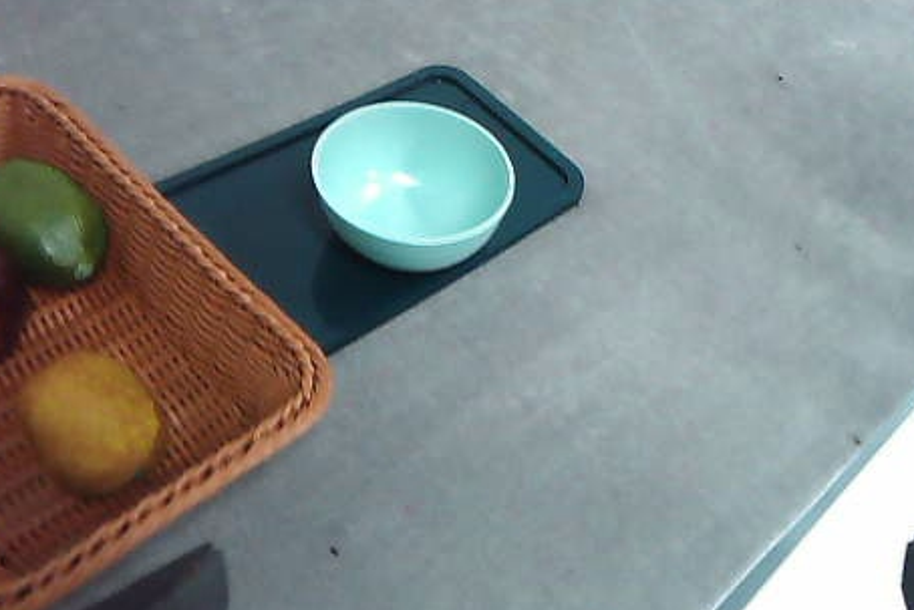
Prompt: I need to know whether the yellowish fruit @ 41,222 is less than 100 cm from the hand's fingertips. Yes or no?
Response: Yes

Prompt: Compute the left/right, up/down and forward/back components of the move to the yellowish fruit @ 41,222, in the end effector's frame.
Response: Left: 27.0 cm, then down: 3.4 cm, then forward: 35.6 cm

